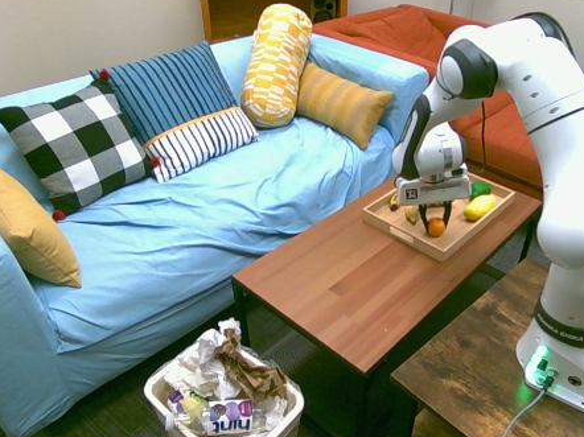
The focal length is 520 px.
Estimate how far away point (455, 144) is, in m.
1.244
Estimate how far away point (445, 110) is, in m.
1.088
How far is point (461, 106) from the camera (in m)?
1.073
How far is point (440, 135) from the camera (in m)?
1.262
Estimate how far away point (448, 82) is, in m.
1.058
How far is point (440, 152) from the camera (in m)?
1.236
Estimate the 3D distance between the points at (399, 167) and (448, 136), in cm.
13.7
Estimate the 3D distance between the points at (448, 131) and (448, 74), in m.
0.223
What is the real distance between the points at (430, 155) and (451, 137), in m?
0.072
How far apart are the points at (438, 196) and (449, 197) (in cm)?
3.3
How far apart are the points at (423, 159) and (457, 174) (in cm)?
19.9
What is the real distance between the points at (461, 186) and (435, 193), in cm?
7.2
